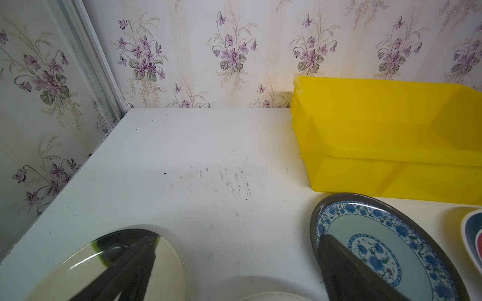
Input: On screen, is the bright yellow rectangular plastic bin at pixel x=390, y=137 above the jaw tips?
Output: yes
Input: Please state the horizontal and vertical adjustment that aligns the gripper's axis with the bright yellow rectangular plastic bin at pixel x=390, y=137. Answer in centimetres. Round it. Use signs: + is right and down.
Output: (35, 6)
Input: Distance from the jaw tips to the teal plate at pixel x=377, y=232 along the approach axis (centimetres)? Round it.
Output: 9
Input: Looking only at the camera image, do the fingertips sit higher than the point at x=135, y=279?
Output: yes
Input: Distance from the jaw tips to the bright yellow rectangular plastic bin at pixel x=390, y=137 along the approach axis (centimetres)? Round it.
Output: 28
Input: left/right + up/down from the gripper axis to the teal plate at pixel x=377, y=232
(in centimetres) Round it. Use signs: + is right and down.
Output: (19, 10)
